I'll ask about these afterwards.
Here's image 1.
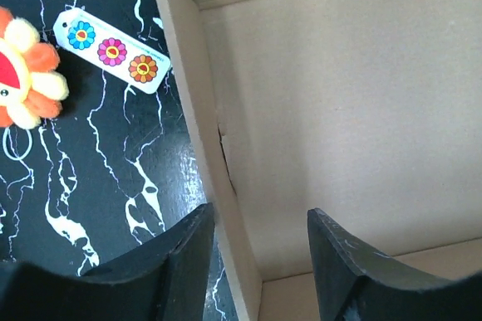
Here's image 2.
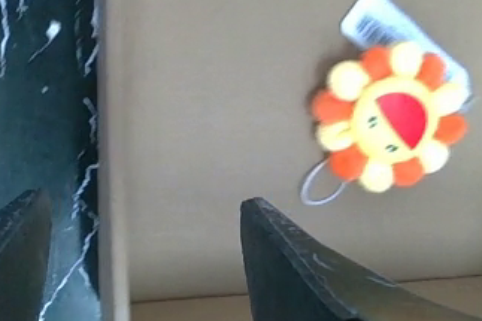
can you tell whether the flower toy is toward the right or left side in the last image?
right

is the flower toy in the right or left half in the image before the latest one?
left

